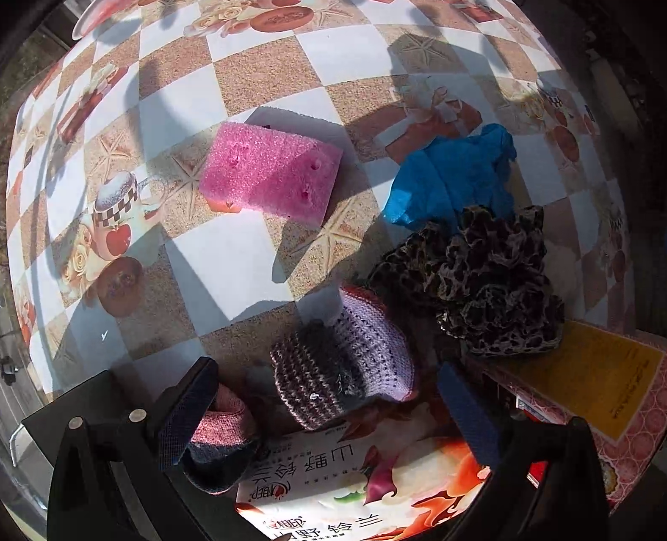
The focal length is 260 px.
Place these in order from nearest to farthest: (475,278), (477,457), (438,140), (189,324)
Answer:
(477,457) < (475,278) < (438,140) < (189,324)

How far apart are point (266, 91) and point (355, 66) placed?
6.5 centimetres

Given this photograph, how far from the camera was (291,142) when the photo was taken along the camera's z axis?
0.121 meters

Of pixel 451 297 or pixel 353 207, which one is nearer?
pixel 451 297

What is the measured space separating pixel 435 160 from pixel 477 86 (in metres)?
0.123

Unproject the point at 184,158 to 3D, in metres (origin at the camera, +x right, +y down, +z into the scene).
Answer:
(-0.093, -0.073, 0.135)

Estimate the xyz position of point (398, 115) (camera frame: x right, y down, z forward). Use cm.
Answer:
(4.3, -10.3, 14.6)

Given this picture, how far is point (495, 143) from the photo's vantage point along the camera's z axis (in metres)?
0.105

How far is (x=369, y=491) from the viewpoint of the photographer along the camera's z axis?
3.49 inches

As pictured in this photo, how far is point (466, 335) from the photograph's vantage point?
118 mm

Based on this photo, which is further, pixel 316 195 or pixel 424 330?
pixel 424 330

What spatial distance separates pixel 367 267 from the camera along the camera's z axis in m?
0.149

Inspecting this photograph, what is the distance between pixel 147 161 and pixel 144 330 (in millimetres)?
115

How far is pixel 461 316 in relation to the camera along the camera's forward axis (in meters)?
0.110

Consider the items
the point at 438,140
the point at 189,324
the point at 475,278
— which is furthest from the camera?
the point at 189,324

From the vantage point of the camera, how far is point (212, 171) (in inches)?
4.67

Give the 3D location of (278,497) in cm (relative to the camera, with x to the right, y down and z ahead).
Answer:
(-2.7, 11.3, 9.0)

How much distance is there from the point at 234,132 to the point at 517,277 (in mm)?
153

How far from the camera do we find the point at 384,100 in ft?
0.475

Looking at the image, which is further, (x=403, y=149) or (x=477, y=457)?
(x=403, y=149)

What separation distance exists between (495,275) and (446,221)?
0.044 m

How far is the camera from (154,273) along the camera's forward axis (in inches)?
5.38

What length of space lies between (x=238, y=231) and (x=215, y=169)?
0.126 ft
